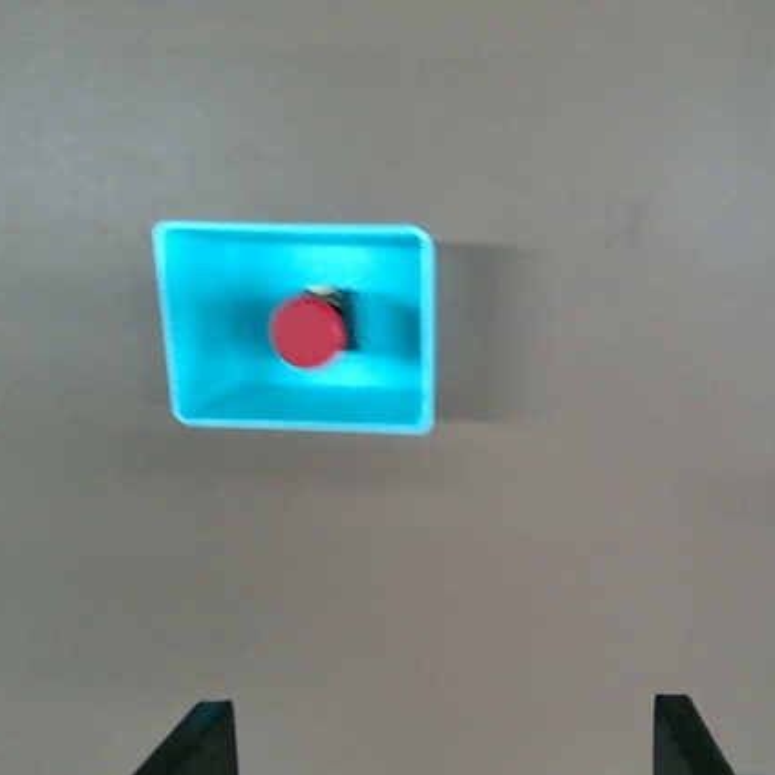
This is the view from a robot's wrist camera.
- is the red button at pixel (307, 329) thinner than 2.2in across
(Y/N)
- Y
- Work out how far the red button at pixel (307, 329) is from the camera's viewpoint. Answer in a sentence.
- Its depth is about 14.5in.
